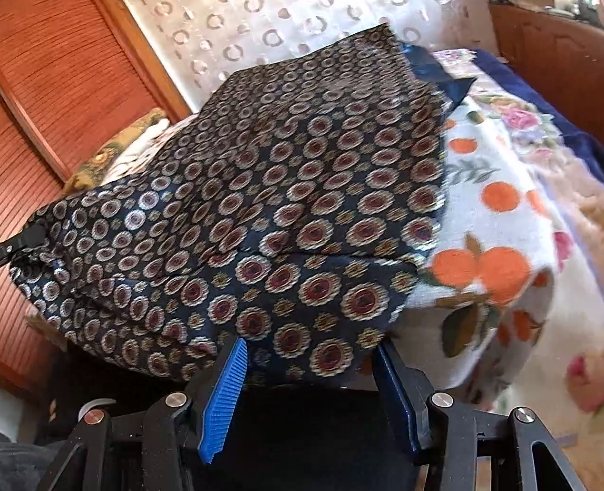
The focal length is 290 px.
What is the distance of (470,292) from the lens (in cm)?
8.1

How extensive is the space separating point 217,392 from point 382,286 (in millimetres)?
62

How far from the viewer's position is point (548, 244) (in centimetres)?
7.9

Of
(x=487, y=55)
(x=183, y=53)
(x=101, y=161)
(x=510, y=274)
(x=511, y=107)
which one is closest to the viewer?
(x=510, y=274)

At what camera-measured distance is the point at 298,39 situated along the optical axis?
173.2cm

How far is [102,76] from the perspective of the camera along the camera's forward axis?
3.037 ft

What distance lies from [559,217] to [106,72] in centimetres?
158.7

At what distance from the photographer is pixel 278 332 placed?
0.109m

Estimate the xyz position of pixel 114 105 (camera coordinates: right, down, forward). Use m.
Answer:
(-0.814, -0.627, 1.007)

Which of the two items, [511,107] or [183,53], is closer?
[511,107]

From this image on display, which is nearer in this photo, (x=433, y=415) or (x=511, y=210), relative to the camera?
(x=433, y=415)

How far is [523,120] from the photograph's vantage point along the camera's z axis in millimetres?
550

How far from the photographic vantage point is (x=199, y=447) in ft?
0.184

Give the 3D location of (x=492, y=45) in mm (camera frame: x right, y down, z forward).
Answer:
(1285, -1420, 1384)

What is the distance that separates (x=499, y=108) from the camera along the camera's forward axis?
61.9 cm

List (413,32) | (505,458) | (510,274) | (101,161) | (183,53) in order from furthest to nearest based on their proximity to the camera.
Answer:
1. (183,53)
2. (413,32)
3. (101,161)
4. (510,274)
5. (505,458)

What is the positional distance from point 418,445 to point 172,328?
12.0 centimetres

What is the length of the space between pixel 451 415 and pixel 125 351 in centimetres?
16.1

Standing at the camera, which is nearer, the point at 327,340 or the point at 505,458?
the point at 505,458

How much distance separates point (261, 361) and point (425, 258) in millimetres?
72

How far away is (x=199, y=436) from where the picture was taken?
0.060m

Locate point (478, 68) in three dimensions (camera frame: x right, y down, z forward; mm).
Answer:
(667, -699, 850)

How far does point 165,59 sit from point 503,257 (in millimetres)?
2635
